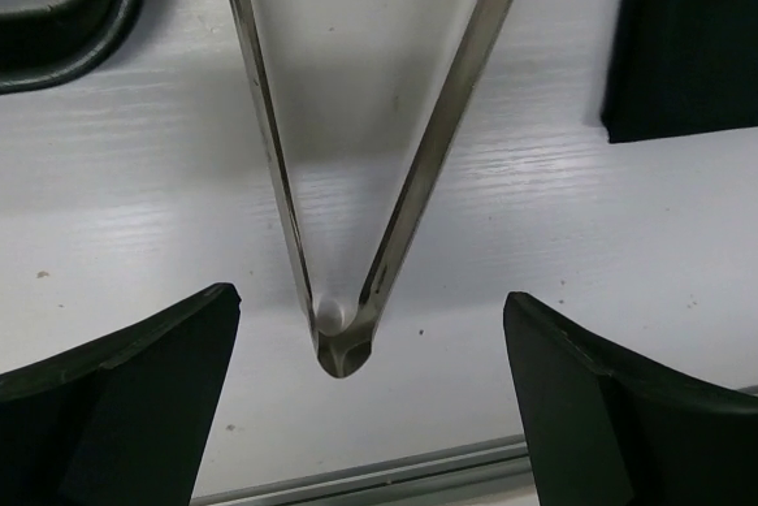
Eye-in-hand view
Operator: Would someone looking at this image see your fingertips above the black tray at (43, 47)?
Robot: No.
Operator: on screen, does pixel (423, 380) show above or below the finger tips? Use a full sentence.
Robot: Pixel (423, 380) appears below the finger tips in the camera image.
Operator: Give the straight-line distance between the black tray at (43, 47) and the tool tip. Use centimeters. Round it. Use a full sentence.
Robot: The gap between the jaw tips and the black tray at (43, 47) is about 11 centimetres.
